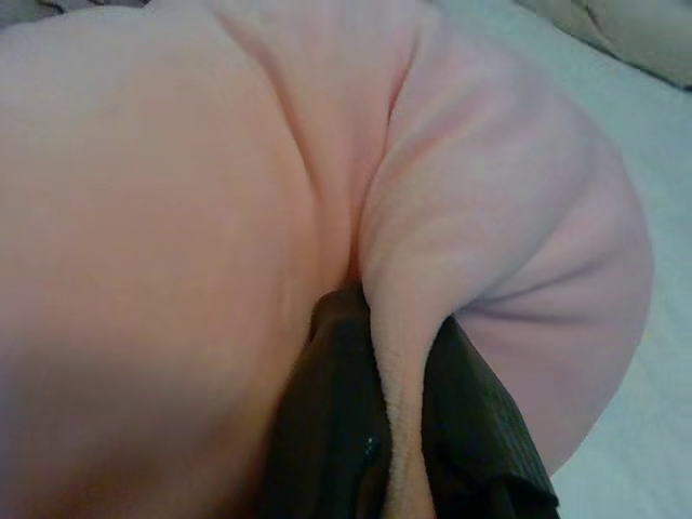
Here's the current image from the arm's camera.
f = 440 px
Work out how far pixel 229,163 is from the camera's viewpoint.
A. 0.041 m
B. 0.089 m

B

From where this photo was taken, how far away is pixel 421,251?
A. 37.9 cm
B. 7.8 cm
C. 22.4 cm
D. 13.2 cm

B

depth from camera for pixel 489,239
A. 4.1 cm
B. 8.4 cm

B

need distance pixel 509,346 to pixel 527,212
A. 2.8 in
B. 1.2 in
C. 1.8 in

B

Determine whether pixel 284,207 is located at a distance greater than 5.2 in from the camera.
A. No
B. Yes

A

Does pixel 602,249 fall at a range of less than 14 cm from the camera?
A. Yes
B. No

A

